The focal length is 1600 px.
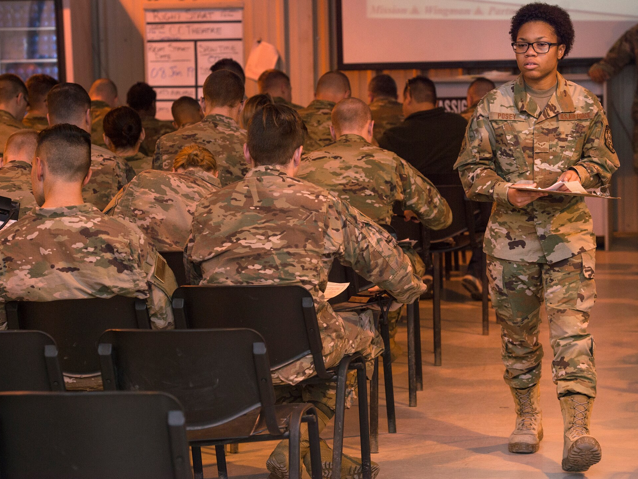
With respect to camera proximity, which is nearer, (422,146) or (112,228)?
(112,228)

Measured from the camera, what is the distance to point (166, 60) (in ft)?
53.5

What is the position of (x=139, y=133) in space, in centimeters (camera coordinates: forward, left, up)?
(919, 103, 61)

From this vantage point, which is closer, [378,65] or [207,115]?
[207,115]

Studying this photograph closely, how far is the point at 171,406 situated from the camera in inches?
112

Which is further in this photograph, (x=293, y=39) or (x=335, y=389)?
(x=293, y=39)

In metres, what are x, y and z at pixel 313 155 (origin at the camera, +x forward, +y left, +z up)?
(7.96, 0.03, 0.42)

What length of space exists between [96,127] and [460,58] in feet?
17.2

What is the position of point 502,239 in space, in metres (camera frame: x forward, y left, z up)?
(5.97, -0.68, 0.00)

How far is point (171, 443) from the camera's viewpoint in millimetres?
2883

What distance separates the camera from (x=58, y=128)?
5.17 meters

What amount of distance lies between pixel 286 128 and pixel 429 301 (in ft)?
23.1

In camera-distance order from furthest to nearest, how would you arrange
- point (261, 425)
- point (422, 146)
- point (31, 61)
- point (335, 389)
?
point (31, 61), point (422, 146), point (335, 389), point (261, 425)

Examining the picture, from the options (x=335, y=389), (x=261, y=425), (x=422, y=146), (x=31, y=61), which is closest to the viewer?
(x=261, y=425)

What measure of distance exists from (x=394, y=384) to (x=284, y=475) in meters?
3.21

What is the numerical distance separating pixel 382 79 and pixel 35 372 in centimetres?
959

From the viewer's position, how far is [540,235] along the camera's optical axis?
228 inches

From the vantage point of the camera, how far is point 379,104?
12984 mm

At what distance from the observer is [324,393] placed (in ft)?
17.6

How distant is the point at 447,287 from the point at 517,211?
7.30 m

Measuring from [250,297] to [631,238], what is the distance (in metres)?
12.4

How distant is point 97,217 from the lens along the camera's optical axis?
15.4 ft

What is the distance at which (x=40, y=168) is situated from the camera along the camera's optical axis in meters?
5.00
